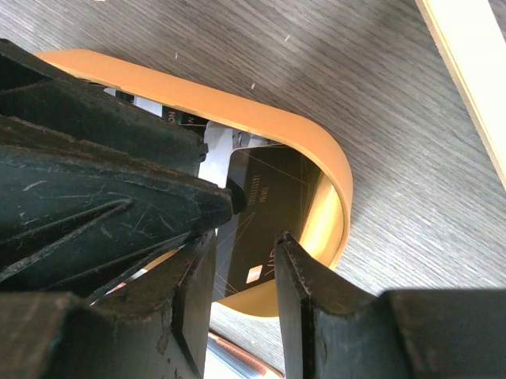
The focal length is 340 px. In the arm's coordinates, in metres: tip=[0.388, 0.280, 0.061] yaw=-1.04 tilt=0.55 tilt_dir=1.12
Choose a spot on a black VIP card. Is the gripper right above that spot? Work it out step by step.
Black VIP card: pixel (275, 174)
Spot straight below the gripper: (254, 220)
Gap right in the image ~ 0.008 m
Gap up in the image ~ 0.021 m
Image right, in the arm's axes = (cos(yaw), sin(yaw)) = (cos(-1.04), sin(-1.04)) = (0.506, -0.862)
Image up, in the arm's axes = (-sin(yaw), cos(yaw)) = (0.862, 0.506)
Move = gap right * image right + gap up * image up = 0.008 * (0.506, -0.862) + 0.021 * (0.862, 0.506) = (0.022, 0.004) m
Goal = tip + move = (0.388, 0.280) + (0.022, 0.004) = (0.410, 0.284) m
Length of the move = sqrt(0.022**2 + 0.004**2) = 0.022 m
Lined up (within 0.02 m)? 0.022 >= 0.02, so no
